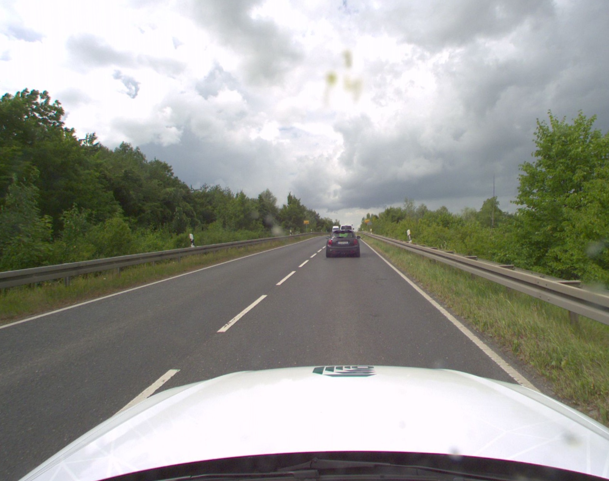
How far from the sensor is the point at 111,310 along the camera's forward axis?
7618mm

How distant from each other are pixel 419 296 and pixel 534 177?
4.84m

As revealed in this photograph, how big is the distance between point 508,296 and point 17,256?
12.3 m

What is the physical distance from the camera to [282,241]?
3826cm

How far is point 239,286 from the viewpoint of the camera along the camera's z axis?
1012 cm

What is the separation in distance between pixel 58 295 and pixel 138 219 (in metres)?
28.7

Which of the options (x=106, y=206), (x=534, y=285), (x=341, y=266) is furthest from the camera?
(x=106, y=206)

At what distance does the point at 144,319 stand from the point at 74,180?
20.7 metres

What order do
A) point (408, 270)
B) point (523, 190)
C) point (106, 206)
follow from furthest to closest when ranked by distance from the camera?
1. point (106, 206)
2. point (408, 270)
3. point (523, 190)

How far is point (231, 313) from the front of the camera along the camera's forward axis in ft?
23.0

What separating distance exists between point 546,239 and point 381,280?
14.4 ft

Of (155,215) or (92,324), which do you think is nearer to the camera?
(92,324)

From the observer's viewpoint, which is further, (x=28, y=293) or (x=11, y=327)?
(x=28, y=293)

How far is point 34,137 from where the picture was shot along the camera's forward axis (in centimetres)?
2124

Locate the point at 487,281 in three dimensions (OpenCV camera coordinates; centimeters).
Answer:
(401, 89, 782)

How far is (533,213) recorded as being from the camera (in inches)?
395

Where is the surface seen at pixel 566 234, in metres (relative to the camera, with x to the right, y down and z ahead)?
(5.72, -0.12, 7.65)

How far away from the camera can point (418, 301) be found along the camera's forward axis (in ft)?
24.1

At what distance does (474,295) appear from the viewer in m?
6.63

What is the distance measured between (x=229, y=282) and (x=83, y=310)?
156 inches

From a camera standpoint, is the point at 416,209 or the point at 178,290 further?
the point at 416,209

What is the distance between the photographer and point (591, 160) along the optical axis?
28.1 feet

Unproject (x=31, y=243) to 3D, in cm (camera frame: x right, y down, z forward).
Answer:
(-756, 5, 1123)
